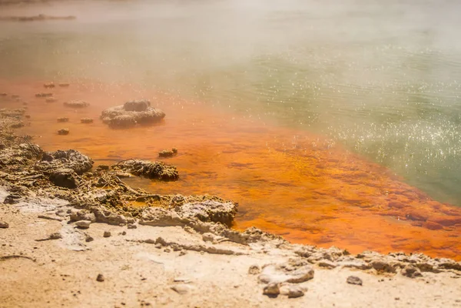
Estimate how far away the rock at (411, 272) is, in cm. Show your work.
Opposite edges: (401, 272), (421, 272)
Physical size ≈ 13.8 cm
Apparent size = 421 - 401 = 20 px
Focal length ≈ 480 px
Distance = focal length · physical size / apparent size = 480 · 13.8 / 20 = 331.2 cm
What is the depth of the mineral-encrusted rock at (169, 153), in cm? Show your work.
Opposite edges: (158, 154), (177, 151)
Physical size ≈ 28.5 cm
Apparent size = √((177 - 158)² + (154 - 151)²) = 19 px
Distance = focal length · physical size / apparent size = 480 · 28.5 / 19 = 720.0 cm
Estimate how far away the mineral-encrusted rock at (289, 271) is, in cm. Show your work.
Opposite edges: (259, 272), (314, 271)
Physical size ≈ 38.1 cm
Apparent size = √((314 - 259)² + (272 - 271)²) = 55 px
Distance = focal length · physical size / apparent size = 480 · 38.1 / 55 = 332.5 cm
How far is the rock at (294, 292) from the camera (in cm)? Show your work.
Opposite edges: (280, 290), (306, 290)
Physical size ≈ 16.9 cm
Apparent size = 306 - 280 = 26 px
Distance = focal length · physical size / apparent size = 480 · 16.9 / 26 = 312.0 cm
